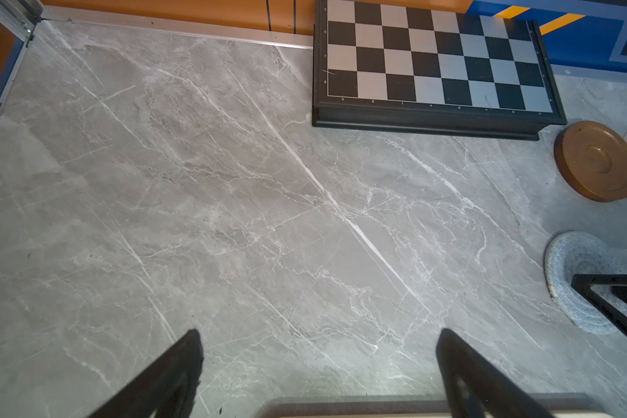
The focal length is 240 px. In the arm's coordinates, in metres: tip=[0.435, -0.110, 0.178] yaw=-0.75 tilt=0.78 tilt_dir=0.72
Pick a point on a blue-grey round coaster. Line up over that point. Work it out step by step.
Blue-grey round coaster: at (576, 253)
Where the gripper would land: (301, 310)
Error right in the picture ≈ 0.336 m
Error up in the picture ≈ 0.057 m
Picture right, in the arm's axes = (cos(yaw), sin(yaw)) = (cos(-0.75), sin(-0.75)) = (0.732, -0.682)
Picture up, in the arm's axes = (-sin(yaw), cos(yaw)) = (0.682, 0.732)
Move = error right · picture right + error up · picture up = 0.336 · (0.732, -0.682) + 0.057 · (0.682, 0.732) = (0.285, -0.187) m
New position = tip + move = (0.435, -0.110) + (0.285, -0.187) = (0.720, -0.297) m
Length of the move = √(0.285² + (-0.187)²) = 0.341 m
Already lined up (within 0.02 m)? 0.341 ≥ 0.02, so no
